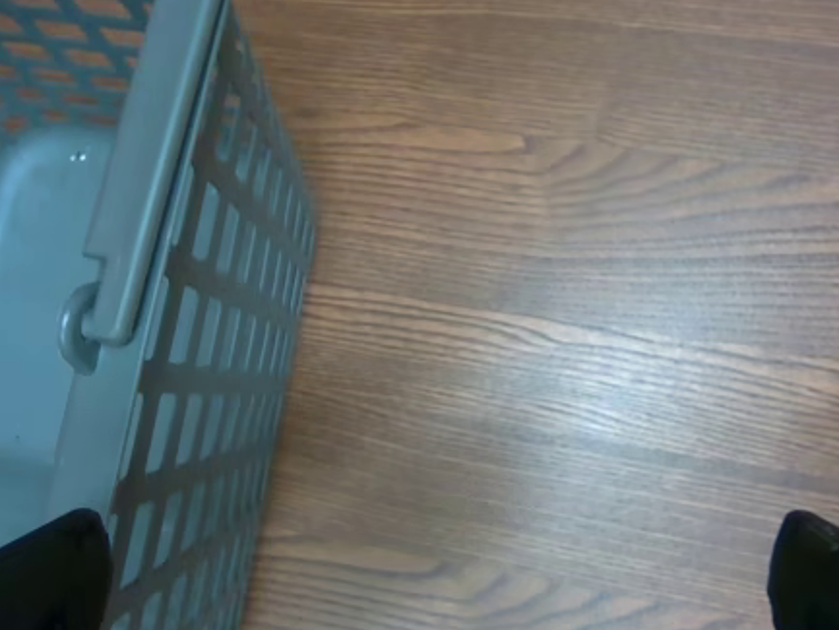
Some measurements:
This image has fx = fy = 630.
Does the grey basket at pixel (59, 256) appear on the left or right relative to the tool tip? Format: JSON
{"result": "left"}
How far ahead of the fingertips, along the gripper's axis, is the grey basket? (Unit: m) Format: JSON
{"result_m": 0.344}
